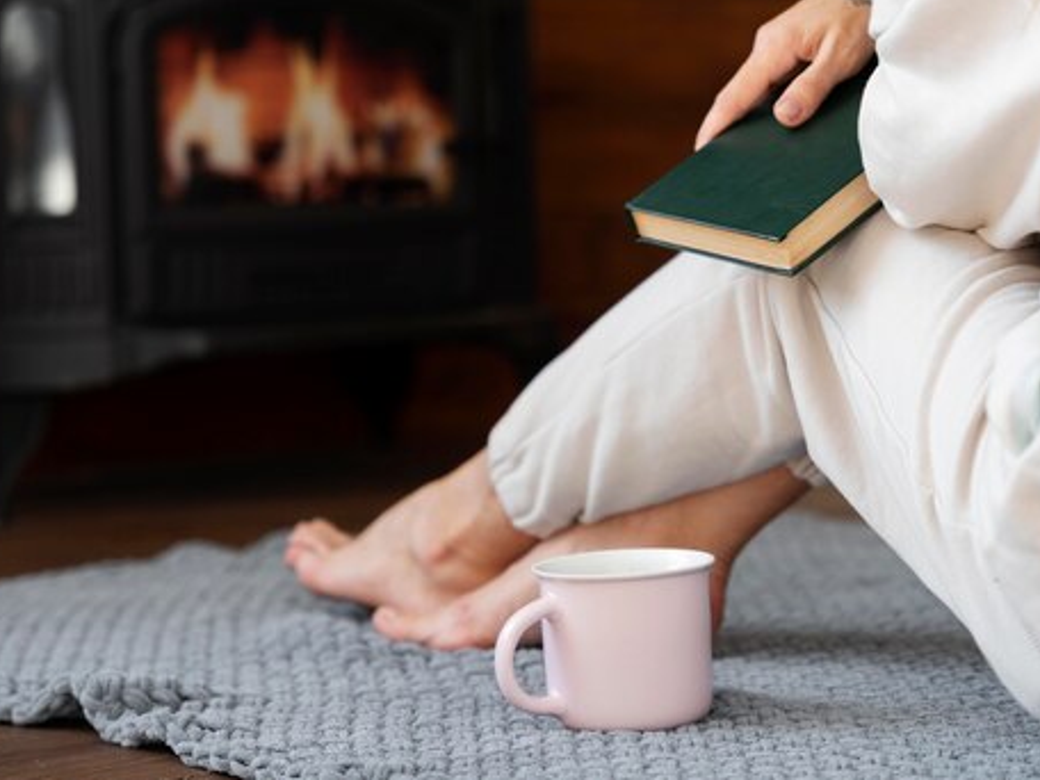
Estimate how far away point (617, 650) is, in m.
1.234
